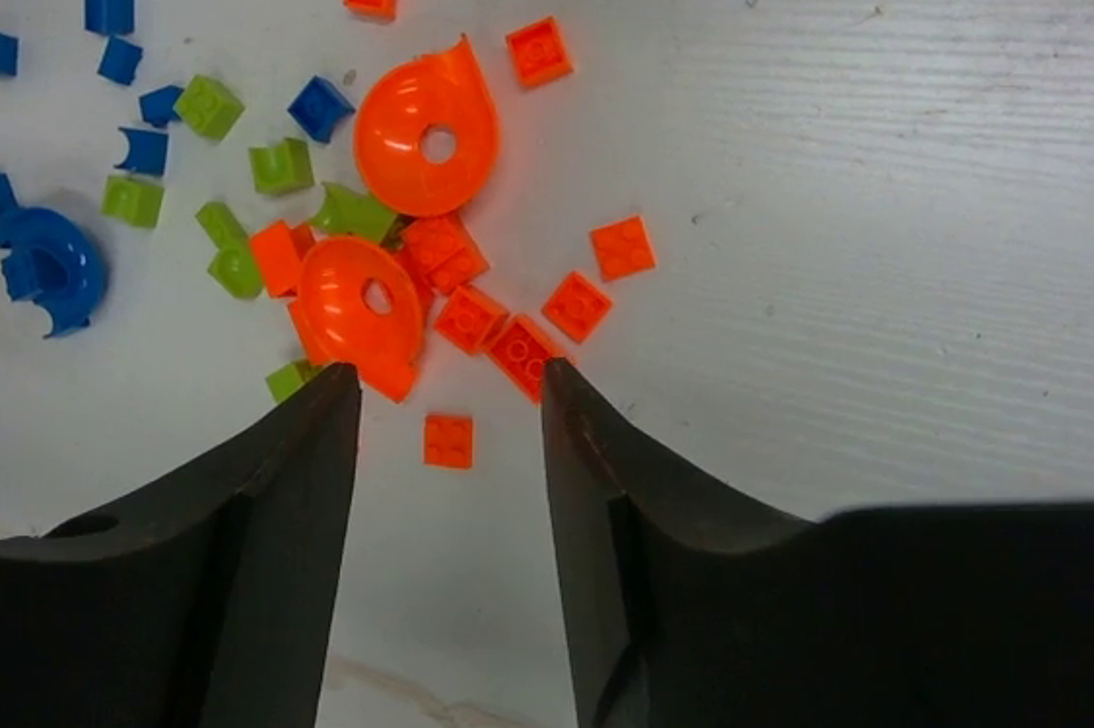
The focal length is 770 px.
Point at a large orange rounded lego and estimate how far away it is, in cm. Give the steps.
Pixel: (436, 92)
Edges: (398, 67), (455, 209)
Apparent size = √((455 - 398)² + (209 - 67)²) = 153 px
Real size ≈ 4.7 cm
Distance = focal length · real size / apparent size = 770 · 4.7 / 153 = 23.7 cm
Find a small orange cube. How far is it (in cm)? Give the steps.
Pixel: (539, 57)
Edges: (529, 26), (548, 79)
Apparent size = √((548 - 529)² + (79 - 26)²) = 56 px
Real size ≈ 1.7 cm
Distance = focal length · real size / apparent size = 770 · 1.7 / 56 = 23.4 cm
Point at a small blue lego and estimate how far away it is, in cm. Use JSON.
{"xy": [319, 107], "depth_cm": 25.7}
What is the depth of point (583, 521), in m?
0.086
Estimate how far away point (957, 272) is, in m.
0.202
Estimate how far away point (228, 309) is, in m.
0.280
